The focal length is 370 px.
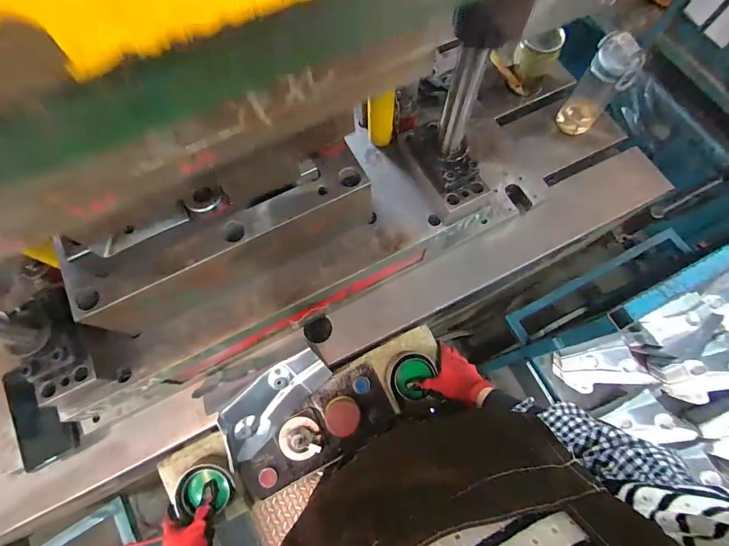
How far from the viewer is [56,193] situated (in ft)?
0.694

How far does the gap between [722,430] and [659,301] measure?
1.688 feet

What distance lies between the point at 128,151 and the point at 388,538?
29.7 centimetres

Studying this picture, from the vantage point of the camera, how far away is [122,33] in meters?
0.133

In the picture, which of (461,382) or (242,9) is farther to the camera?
(461,382)

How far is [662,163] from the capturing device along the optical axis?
160.3 cm

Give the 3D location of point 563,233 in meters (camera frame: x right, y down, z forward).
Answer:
(0.384, -0.076, 0.707)

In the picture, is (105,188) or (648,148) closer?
(105,188)

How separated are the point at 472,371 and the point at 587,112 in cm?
59.0

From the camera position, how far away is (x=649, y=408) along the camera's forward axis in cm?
90.7

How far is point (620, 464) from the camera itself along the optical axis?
1.135ft

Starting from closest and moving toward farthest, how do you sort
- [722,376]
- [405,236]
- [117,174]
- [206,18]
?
[206,18] → [117,174] → [405,236] → [722,376]

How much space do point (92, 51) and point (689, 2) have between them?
1.798 meters

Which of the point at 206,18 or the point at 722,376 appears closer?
the point at 206,18

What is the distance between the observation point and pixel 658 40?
146.0 centimetres

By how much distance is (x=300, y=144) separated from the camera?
45.6 centimetres

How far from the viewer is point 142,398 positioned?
588mm

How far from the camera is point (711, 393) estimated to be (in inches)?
36.08

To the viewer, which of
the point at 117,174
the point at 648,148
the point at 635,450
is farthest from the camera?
the point at 648,148

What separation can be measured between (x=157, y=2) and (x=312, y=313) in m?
0.465

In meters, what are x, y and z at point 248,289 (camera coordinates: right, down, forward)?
(-0.157, 0.023, 0.494)

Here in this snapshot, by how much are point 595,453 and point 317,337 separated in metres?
0.438

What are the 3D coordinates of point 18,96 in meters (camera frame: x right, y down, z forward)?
(-0.132, -0.068, 0.140)
